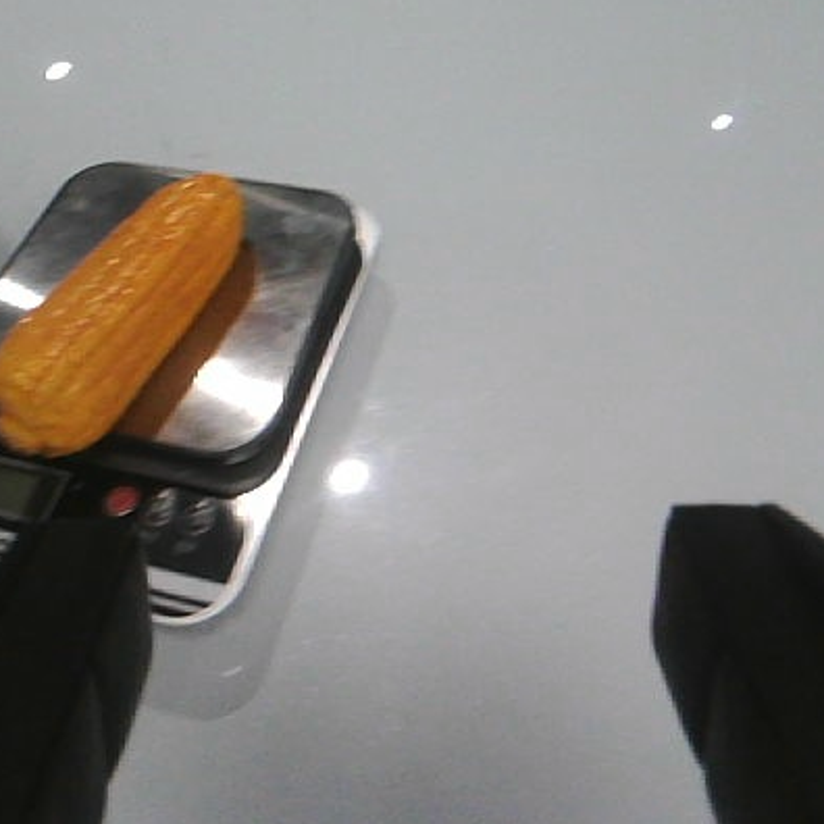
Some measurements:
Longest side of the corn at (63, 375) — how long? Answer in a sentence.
The longest measurement of the corn at (63, 375) is around 12.6 cm.
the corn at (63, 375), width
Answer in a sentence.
The width of the corn at (63, 375) is 4.4 cm.
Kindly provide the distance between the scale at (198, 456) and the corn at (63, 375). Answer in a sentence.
A straight line from the scale at (198, 456) to the corn at (63, 375) would be 5.4 cm long.
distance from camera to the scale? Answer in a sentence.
The camera sees the scale at a depth of 35.6 cm.
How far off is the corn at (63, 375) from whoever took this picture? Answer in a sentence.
The range from the camera to the corn at (63, 375) is 33.4 cm.
